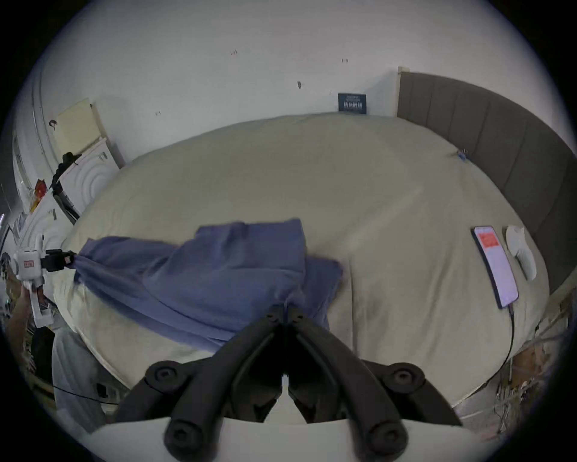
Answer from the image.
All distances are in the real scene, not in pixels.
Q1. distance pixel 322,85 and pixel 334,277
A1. Roughly 103.6 cm.

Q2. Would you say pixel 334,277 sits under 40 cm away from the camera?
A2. Yes.

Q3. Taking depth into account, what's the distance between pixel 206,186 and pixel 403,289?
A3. Roughly 42.7 cm.

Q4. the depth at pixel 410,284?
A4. Roughly 16.8 cm.

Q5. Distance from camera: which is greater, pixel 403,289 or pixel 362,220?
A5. Pixel 362,220.

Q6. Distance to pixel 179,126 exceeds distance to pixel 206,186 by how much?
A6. Roughly 50.0 cm.

